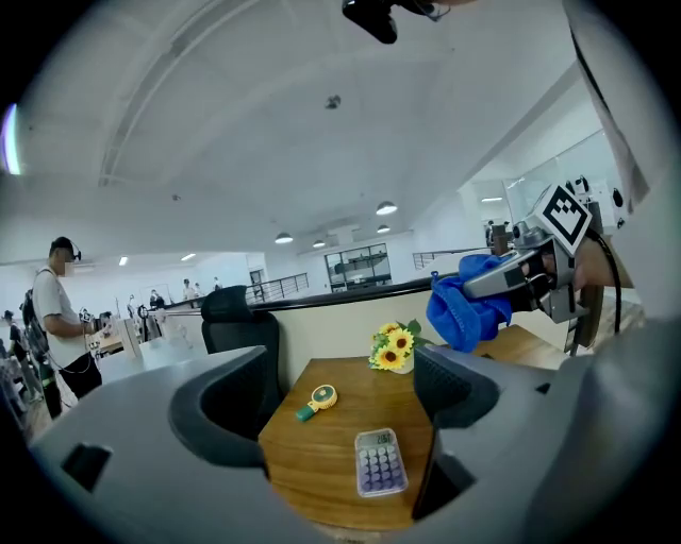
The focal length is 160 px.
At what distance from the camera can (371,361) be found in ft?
1.74

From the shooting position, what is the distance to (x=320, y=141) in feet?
8.10

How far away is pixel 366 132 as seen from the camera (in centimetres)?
235.1

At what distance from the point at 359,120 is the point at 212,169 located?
9.463ft

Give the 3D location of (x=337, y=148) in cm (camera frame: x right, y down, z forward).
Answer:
(-13.3, -235.6, 266.7)

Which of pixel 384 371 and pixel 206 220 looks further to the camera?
pixel 206 220

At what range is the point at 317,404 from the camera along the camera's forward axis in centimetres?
39.7

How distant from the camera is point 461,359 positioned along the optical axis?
71mm

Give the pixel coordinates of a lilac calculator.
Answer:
(380, 460)

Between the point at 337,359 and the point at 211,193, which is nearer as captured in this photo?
the point at 337,359

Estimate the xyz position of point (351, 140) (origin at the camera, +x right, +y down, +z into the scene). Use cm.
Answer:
(12.9, -241.0, 251.7)

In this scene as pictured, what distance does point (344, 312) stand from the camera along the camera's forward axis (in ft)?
2.24

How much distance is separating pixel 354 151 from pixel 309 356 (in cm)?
350.3

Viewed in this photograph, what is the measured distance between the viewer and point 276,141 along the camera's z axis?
225.1cm

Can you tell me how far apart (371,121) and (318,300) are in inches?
120.53

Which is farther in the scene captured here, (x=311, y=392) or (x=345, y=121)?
(x=345, y=121)

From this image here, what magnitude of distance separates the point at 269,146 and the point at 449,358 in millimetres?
3474

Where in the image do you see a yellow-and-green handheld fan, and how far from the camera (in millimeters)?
[318, 401], 405 millimeters

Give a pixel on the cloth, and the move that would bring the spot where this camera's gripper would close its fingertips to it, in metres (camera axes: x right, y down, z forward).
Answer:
(466, 301), offset (0.139, -0.015, 0.054)

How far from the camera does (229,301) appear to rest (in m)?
0.66
